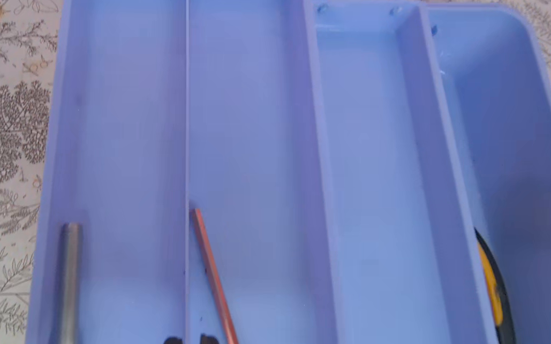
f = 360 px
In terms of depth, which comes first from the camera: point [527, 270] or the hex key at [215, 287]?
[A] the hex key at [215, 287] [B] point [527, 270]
A
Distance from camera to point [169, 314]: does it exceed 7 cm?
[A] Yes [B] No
A
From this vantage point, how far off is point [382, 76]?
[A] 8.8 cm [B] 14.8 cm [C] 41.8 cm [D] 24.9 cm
D
